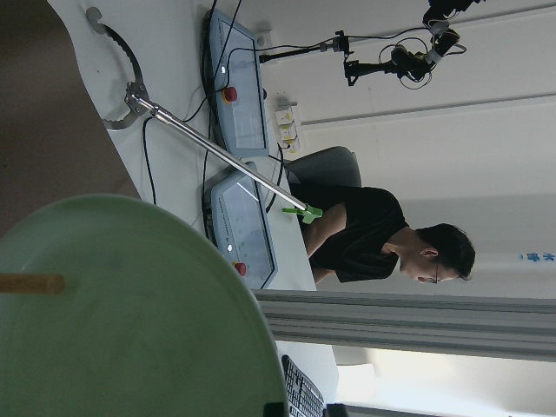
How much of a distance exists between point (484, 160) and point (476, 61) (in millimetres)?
556

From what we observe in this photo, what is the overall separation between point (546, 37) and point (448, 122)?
0.56 metres

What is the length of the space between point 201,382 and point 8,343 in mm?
99

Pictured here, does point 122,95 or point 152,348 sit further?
point 122,95

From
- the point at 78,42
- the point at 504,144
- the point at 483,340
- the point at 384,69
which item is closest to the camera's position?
the point at 483,340

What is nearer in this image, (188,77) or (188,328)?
(188,328)

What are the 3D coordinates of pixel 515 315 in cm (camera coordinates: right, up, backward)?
(22.2, -9.9, -37.6)

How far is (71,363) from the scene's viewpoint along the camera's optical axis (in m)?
0.20

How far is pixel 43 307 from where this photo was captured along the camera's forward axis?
204mm

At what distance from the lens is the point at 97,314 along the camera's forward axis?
20.5cm

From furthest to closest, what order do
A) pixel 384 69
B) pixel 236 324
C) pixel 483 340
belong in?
1. pixel 384 69
2. pixel 483 340
3. pixel 236 324

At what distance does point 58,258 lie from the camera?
0.20 meters

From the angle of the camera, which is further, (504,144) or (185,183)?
(504,144)

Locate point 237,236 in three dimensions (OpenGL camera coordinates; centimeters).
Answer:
(-8.5, -5.6, -84.8)

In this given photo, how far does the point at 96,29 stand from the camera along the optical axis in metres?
0.54

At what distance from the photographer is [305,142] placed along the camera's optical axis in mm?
2531

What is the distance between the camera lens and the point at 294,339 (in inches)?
18.90

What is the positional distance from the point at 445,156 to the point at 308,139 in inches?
31.60

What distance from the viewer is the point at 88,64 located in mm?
529

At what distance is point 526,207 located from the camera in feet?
7.62

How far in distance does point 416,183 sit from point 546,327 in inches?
86.32

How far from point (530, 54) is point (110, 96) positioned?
2.04 m

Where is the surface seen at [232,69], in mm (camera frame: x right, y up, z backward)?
(-97, 301, -861)
